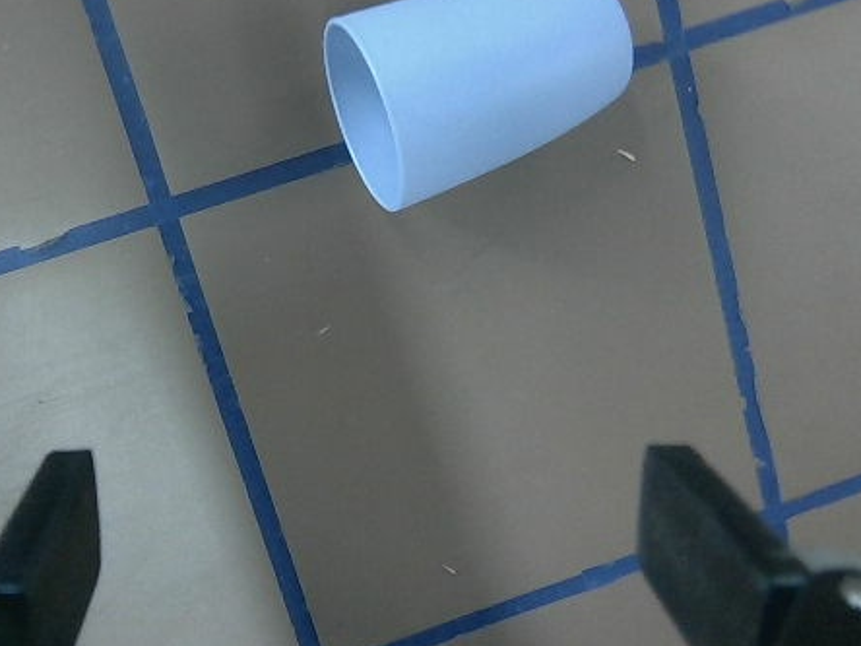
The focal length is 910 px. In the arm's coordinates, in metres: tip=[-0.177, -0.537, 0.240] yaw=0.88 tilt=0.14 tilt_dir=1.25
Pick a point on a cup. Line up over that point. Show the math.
Cup: at (452, 80)
Spot straight below the gripper: (267, 251)
Error right in the image ≈ 0.063 m
Error up in the image ≈ 0.071 m
Image right, in the arm's axes = (cos(yaw), sin(yaw)) = (cos(0.88), sin(0.88)) = (0.637, 0.771)
Image up, in the arm's axes = (-sin(yaw), cos(yaw)) = (-0.771, 0.637)
Move = error right · image right + error up · image up = 0.063 · (0.637, 0.771) + 0.071 · (-0.771, 0.637) = (-0.015, 0.094) m
Goal = tip + move = (-0.177, -0.537) + (-0.015, 0.094) = (-0.192, -0.443) m
Length of the move = √((-0.015)² + 0.094²) = 0.095 m
Lined up already (within 0.02 m)? 0.095 ≥ 0.02, so no
